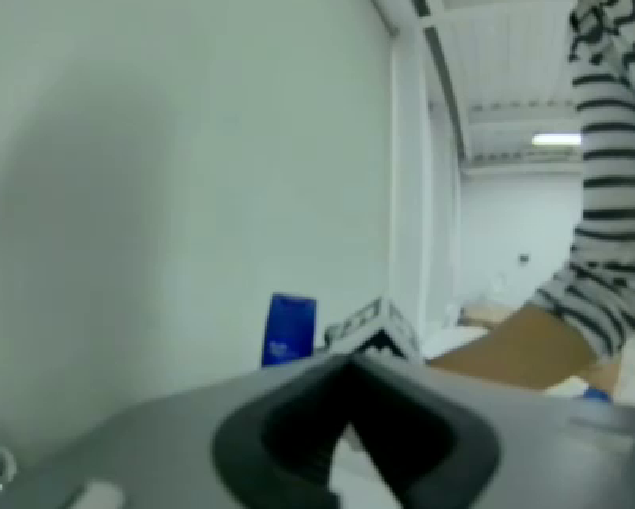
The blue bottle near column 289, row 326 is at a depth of 0.250 m.
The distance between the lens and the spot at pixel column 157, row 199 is 0.333 m.
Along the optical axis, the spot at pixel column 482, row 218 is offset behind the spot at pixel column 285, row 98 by 2.730 m.
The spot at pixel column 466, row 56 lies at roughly 1.381 m from the camera.
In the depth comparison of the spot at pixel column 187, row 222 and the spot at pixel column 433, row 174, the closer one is the spot at pixel column 187, row 222.
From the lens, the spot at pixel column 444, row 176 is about 1.818 m away.
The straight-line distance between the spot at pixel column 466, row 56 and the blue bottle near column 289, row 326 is 2.414 m.
